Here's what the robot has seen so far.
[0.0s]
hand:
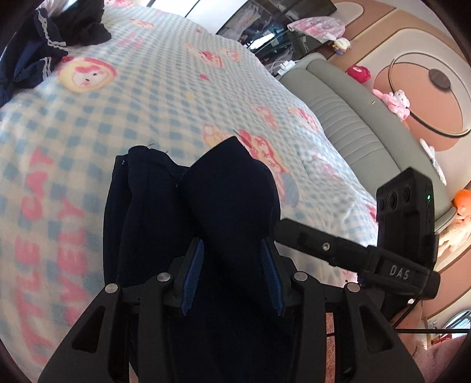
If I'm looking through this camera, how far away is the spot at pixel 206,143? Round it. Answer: 0.24 m.
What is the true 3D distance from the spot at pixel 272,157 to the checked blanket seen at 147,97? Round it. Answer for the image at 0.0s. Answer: 0.28 m.
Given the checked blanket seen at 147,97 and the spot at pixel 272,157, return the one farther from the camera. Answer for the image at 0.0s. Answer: The spot at pixel 272,157.
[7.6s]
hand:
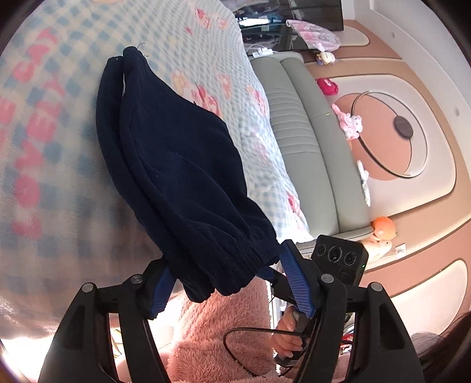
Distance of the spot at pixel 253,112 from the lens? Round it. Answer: 0.71 m.
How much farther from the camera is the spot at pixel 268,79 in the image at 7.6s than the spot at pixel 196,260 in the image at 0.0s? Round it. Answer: 1.02 m.
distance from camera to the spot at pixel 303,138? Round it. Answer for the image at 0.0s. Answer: 0.61 m.
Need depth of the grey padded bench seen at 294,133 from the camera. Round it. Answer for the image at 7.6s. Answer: 0.97 m.
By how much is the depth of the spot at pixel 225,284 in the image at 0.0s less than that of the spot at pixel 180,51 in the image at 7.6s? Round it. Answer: 0.14 m.
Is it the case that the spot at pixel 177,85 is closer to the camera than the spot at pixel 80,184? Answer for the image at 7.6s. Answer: No.
